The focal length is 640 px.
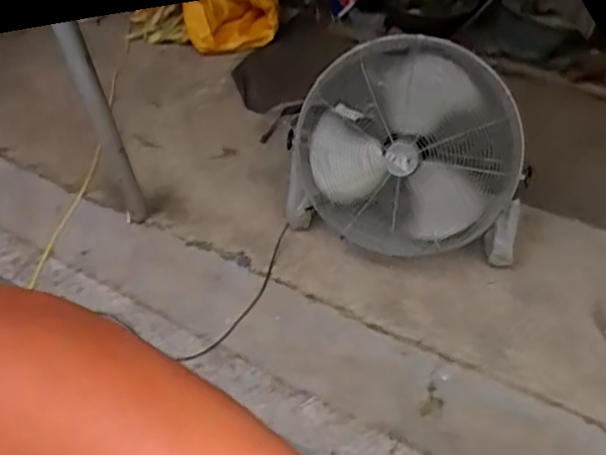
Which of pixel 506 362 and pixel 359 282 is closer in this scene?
pixel 506 362

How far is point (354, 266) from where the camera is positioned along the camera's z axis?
5.675 feet

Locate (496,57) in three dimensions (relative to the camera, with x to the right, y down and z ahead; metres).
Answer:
(0.722, -0.635, 2.383)

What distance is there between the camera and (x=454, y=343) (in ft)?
5.516

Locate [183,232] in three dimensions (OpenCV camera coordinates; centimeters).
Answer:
(-33.5, 1.3, 179.2)

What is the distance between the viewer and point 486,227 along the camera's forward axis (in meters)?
1.634

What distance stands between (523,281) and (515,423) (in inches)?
16.48

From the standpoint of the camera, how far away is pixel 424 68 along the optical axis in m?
1.541

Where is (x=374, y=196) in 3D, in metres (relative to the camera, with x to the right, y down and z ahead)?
(0.185, -0.080, 1.642)

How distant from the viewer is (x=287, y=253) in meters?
1.748

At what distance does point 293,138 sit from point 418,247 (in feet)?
1.444

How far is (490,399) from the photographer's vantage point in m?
1.477

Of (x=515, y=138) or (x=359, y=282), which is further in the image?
(x=359, y=282)

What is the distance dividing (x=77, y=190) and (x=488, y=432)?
137.2 centimetres

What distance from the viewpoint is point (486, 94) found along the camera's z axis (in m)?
1.542

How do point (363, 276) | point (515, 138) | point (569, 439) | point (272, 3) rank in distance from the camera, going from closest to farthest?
1. point (569, 439)
2. point (515, 138)
3. point (363, 276)
4. point (272, 3)

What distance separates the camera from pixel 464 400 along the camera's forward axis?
1.490m

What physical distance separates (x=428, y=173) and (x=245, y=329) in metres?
0.617

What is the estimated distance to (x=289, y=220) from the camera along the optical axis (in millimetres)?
1778

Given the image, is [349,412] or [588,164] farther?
[588,164]

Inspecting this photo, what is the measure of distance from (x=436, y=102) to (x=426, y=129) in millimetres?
71

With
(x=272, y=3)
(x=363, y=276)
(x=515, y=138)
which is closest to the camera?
(x=515, y=138)

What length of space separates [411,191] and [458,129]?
19.1 centimetres
